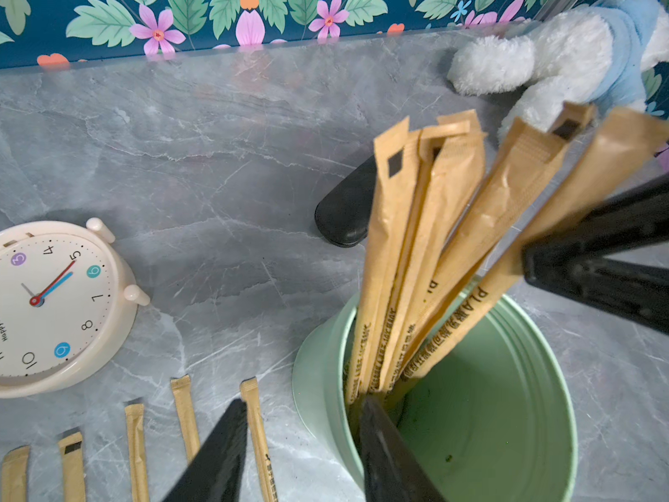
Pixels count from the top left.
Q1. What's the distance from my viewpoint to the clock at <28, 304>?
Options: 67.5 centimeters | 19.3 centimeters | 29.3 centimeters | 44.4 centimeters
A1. 19.3 centimeters

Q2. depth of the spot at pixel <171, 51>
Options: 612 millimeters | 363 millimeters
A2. 363 millimeters

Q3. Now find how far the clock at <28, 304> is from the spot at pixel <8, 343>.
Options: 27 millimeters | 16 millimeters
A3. 27 millimeters

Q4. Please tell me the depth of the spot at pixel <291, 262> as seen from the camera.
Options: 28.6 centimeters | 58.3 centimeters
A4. 28.6 centimeters

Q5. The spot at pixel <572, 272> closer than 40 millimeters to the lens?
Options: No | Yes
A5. No

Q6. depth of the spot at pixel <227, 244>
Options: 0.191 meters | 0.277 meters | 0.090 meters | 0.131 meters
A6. 0.277 meters

